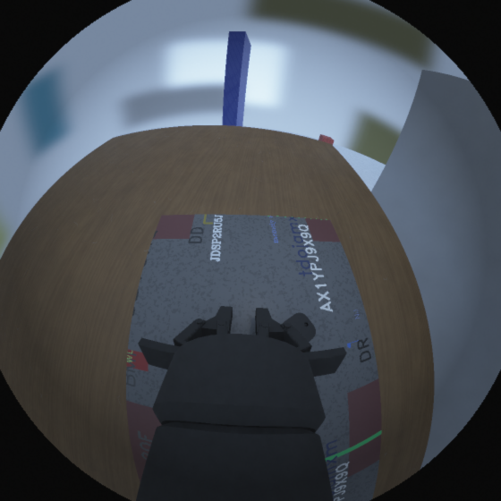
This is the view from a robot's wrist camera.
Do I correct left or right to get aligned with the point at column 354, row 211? Right
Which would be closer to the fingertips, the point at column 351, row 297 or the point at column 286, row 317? The point at column 286, row 317
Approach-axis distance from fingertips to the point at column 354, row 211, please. 14.8 centimeters
